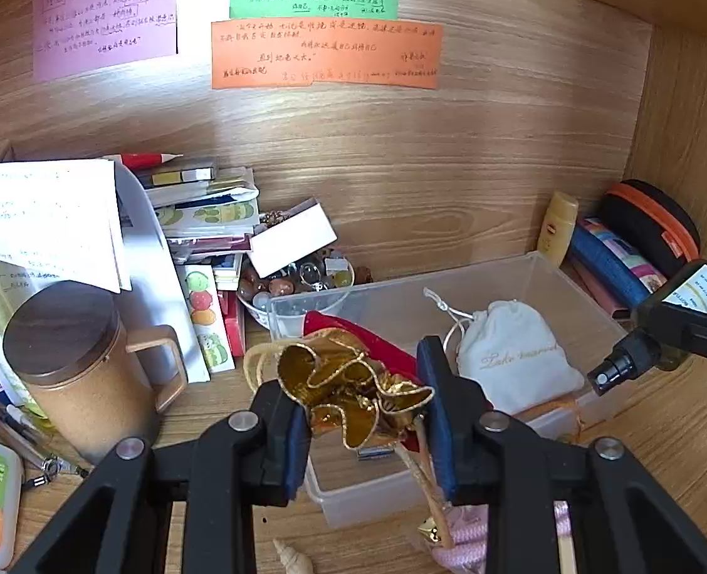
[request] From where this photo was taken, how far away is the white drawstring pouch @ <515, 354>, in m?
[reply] 0.282 metres.
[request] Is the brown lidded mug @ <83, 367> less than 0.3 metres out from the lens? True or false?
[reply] True.
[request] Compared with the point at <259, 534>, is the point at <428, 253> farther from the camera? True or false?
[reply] True.
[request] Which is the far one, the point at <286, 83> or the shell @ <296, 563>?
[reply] The point at <286, 83>.
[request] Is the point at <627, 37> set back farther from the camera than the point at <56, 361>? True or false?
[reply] True.
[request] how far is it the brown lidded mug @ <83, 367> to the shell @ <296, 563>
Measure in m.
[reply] 0.165 metres.
